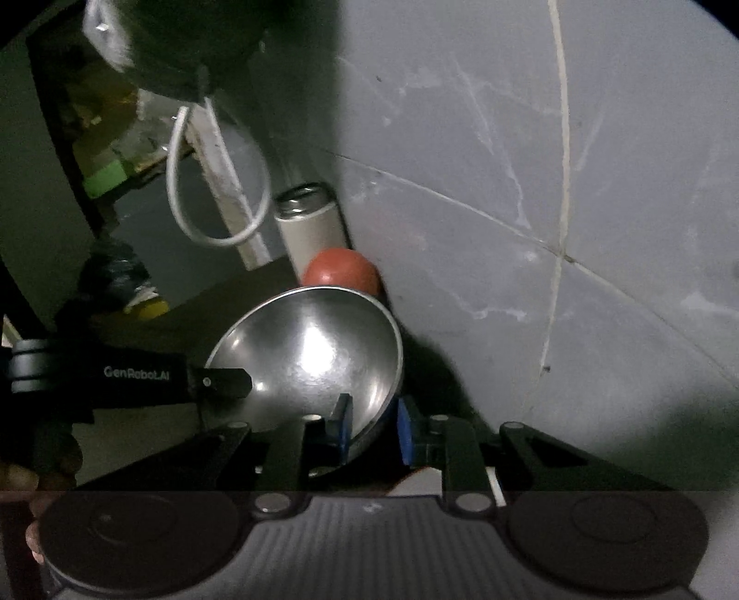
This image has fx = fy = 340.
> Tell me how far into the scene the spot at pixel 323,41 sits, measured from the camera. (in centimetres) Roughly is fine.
17
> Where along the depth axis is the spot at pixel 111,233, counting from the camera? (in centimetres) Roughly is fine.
134
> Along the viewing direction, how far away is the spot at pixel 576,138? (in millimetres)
69
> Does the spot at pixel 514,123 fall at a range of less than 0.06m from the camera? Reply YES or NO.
NO
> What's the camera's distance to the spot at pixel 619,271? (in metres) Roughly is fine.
0.08
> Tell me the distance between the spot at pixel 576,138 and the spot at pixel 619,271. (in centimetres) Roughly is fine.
4
